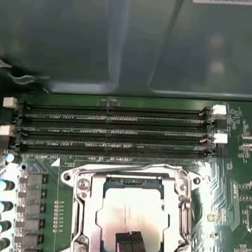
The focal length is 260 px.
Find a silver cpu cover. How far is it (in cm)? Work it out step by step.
Location: (88, 208)
Edges: (72, 215), (191, 215)
Apparent size = 191 − 72 = 119 px
True size ≈ 8.3 cm
Distance = focal length × true size ÷ apparent size = 260 × 8.3 ÷ 119 = 18.1 cm
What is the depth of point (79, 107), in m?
0.195
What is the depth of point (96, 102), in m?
0.197
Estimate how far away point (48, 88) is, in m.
0.195
